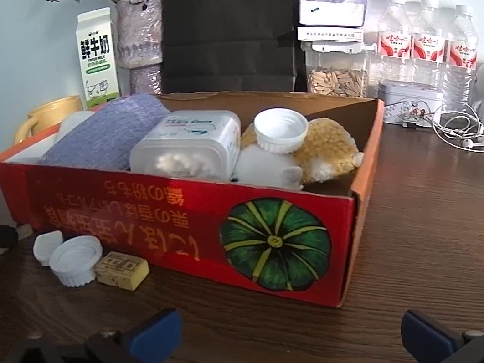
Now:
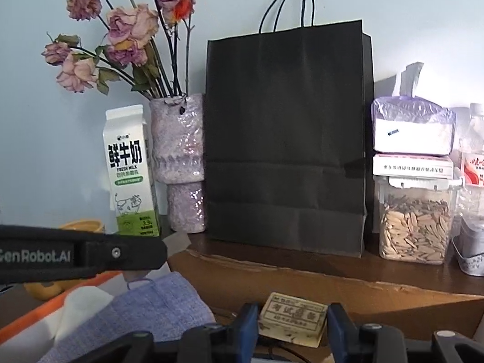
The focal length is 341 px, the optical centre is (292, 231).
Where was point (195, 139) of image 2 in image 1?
[155, 30]
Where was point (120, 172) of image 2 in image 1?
[90, 62]
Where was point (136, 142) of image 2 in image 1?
[104, 36]
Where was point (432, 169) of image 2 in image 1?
[346, 34]
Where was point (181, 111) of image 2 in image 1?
[144, 8]
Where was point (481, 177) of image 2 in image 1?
[396, 50]
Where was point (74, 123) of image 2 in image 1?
[41, 39]
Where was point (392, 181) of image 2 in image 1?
[315, 47]
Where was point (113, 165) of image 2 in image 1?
[84, 57]
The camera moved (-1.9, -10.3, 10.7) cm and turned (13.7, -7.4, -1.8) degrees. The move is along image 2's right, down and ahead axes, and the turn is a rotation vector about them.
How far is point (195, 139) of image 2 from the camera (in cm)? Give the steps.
Same point in image 1: (155, 30)
Lens distortion: too large to triangulate
Depth by eye: about 52.3 cm
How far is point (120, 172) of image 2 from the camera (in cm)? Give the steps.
Same point in image 1: (90, 62)
Lens distortion: too large to triangulate
Depth by eye: about 51.5 cm
